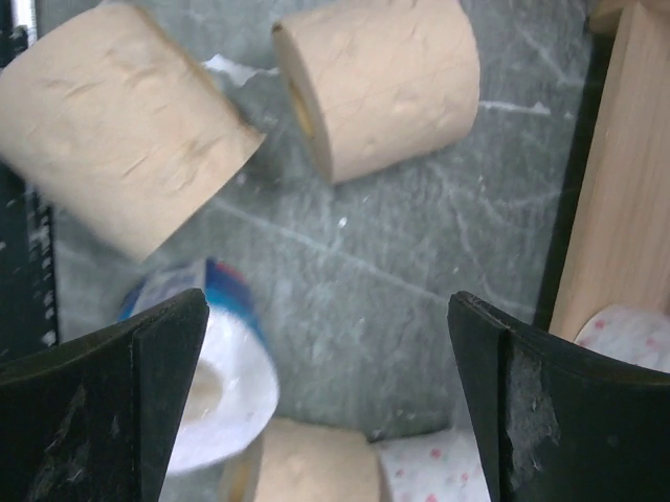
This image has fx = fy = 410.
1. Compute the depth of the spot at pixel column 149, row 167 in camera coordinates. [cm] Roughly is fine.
22 cm
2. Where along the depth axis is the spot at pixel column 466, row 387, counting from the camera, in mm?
132 mm
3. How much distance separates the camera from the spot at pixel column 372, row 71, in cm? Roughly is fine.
24 cm
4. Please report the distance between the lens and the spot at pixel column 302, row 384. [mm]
389 mm
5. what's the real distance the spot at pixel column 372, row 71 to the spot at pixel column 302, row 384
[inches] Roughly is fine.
11 in
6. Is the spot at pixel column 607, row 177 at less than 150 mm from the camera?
no
